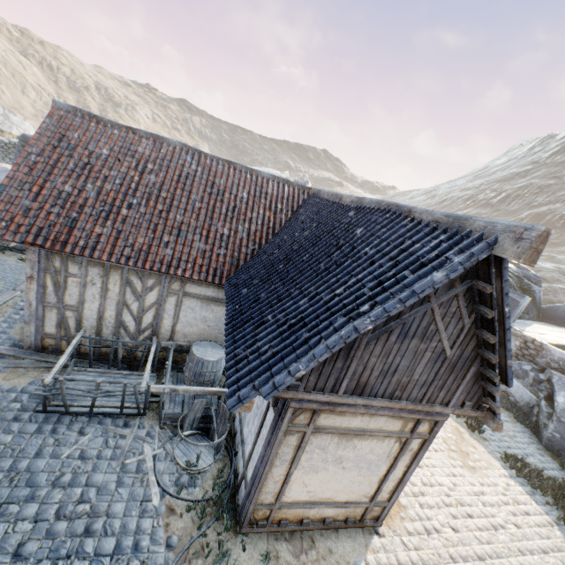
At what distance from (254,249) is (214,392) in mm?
3948

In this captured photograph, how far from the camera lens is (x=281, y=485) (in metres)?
4.80

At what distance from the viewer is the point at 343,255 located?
16.5 ft

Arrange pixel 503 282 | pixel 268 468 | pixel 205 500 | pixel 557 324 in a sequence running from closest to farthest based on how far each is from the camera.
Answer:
pixel 503 282, pixel 268 468, pixel 205 500, pixel 557 324

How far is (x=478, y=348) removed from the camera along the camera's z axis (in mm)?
4531

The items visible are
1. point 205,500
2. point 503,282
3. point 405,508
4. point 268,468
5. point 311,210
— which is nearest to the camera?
point 503,282

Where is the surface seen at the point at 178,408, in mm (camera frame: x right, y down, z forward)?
(-2527, 3065, 6883)

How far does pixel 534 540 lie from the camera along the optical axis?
21.8ft

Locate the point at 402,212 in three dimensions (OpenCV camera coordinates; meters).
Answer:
(2.11, -1.24, 4.98)

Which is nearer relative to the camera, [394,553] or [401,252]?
[401,252]

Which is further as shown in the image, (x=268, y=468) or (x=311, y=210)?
(x=311, y=210)

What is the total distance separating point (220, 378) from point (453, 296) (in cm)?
598

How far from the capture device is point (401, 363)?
14.3 feet

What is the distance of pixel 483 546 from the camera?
20.1 ft

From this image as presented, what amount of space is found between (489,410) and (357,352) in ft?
10.6

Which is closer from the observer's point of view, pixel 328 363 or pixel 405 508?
pixel 328 363

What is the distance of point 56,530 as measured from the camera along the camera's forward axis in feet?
14.1

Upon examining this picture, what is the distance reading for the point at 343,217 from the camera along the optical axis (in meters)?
6.37

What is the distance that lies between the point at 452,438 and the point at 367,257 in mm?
8355

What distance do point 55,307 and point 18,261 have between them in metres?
6.60

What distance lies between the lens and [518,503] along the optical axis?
7.53m

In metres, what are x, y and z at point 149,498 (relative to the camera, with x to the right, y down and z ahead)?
(-2.38, 3.86, 5.05)

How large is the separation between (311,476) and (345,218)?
5.09 metres
